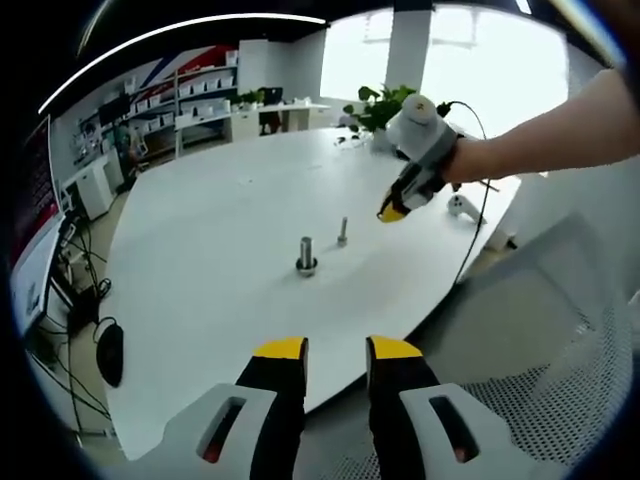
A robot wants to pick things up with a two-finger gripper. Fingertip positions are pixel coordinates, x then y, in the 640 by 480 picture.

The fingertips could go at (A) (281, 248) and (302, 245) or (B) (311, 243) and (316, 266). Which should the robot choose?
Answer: B

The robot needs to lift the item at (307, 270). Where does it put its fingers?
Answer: [[295, 255], [316, 252]]

